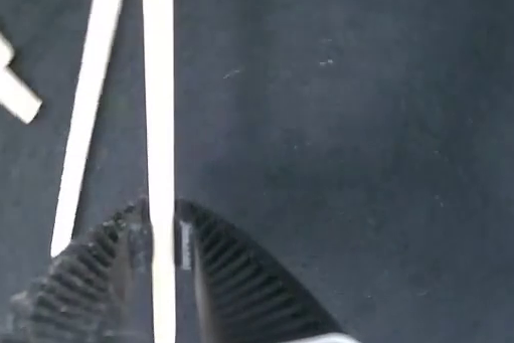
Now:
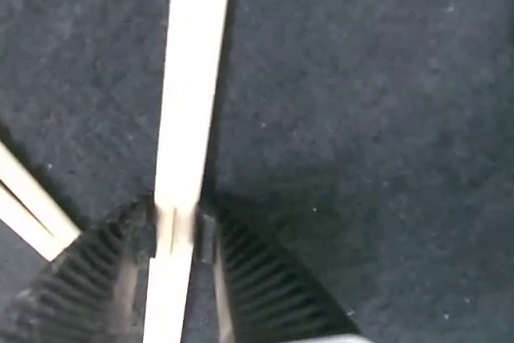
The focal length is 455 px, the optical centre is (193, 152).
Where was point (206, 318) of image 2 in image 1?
[116, 112]
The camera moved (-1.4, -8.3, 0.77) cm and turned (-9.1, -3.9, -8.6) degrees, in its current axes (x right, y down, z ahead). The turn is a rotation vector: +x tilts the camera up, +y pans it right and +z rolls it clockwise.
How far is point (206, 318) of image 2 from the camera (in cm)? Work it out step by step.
Same point in image 1: (116, 112)
Lens distortion: small
Corrected for the turn = (116, 112) rotated by (9.1, 3.9, 8.6) degrees = (158, 29)
Disparity in y = 29 − 318 = -289 px
Pixels from centre = 29 − 152 = -123 px
Depth = (focal length × move down − pixels from centre × move ahead) / disparity = (455 × (-8.3) − (-123) × 0.77) / (-289) = (-3776.5 − (-94.71)) / (-289) = -3681.79 / (-289) = 12.7 cm
